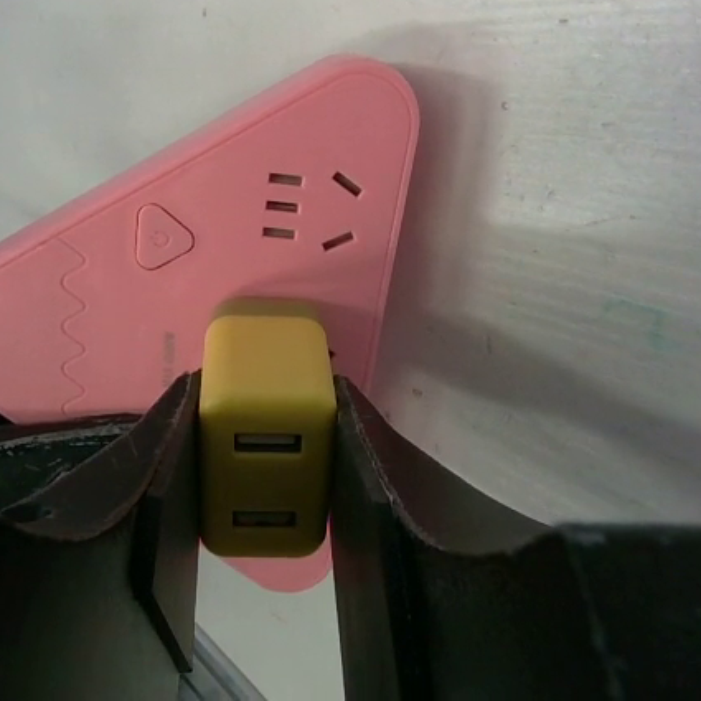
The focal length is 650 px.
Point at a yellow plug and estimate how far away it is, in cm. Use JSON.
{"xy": [266, 404], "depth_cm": 11.9}
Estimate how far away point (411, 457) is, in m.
0.10
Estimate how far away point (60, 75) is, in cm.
31.3
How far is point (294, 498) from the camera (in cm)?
12.6
